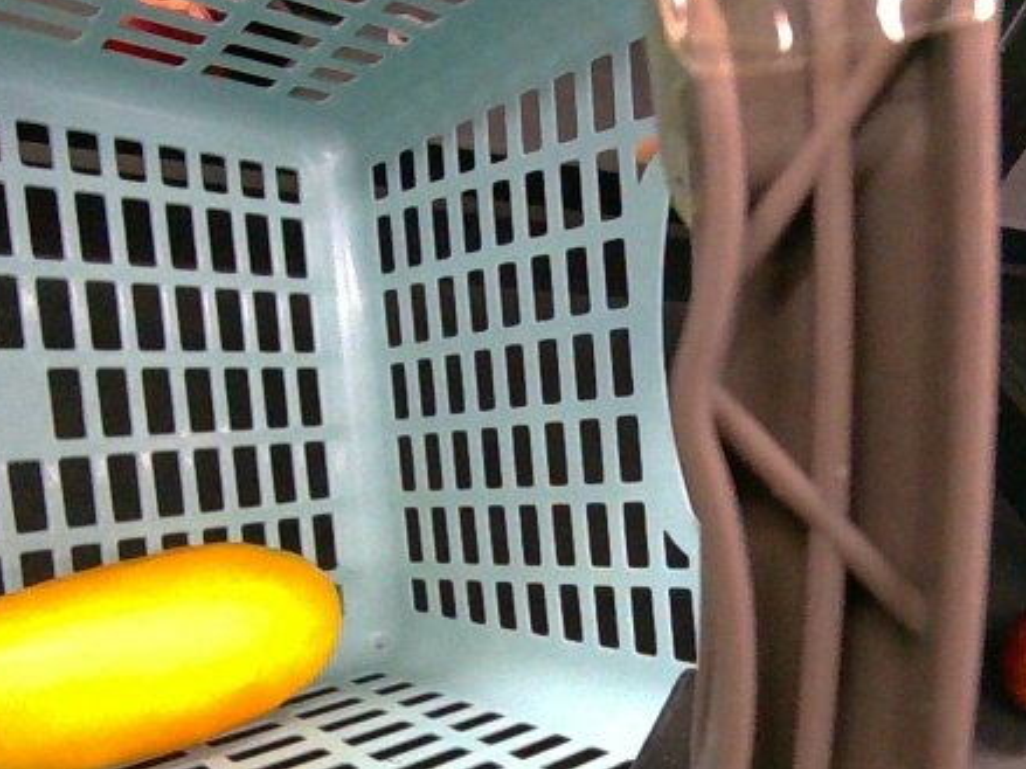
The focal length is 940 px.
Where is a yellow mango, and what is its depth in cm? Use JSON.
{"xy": [111, 664], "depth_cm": 24.8}
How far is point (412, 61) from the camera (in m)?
0.292
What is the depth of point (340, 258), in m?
0.335
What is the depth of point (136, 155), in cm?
28.8
